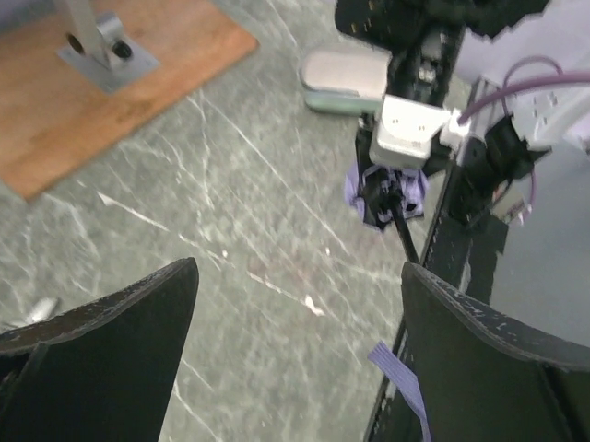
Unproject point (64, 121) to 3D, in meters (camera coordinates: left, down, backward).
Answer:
(0.301, -0.131, -0.535)

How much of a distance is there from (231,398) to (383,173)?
0.301m

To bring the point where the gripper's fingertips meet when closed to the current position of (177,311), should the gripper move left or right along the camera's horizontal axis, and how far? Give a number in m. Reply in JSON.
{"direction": "left", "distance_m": 0.039}

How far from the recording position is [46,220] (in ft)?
1.597

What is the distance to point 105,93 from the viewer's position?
567 millimetres

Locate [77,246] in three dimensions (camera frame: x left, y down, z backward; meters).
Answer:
(0.256, 0.030, -0.482)

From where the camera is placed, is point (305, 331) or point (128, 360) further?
point (305, 331)

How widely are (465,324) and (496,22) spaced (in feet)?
1.012

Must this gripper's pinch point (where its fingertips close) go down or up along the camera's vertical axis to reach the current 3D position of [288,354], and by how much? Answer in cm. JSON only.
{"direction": "down", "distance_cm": 14.6}

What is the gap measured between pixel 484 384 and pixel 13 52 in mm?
692

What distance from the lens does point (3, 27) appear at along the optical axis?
57.7cm

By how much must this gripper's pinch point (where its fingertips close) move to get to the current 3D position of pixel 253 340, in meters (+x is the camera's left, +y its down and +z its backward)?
(0.051, 0.127, -0.337)

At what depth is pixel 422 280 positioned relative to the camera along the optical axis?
119 millimetres

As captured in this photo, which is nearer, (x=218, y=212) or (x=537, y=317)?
(x=218, y=212)

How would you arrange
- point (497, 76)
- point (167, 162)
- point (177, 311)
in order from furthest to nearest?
point (497, 76), point (167, 162), point (177, 311)

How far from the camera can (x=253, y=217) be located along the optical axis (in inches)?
21.92

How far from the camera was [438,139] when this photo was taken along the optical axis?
0.294 metres

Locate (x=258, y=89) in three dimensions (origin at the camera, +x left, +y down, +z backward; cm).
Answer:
(5.9, -21.6, -66.0)

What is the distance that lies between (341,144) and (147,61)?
32.3 cm

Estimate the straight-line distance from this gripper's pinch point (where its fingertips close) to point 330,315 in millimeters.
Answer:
391

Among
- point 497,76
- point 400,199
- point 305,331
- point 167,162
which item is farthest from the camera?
point 497,76

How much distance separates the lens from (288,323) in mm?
505

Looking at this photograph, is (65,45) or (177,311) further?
(65,45)

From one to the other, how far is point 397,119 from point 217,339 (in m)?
0.330

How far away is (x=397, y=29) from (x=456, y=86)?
571 mm

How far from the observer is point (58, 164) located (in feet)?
1.668

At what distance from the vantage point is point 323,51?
0.737 meters
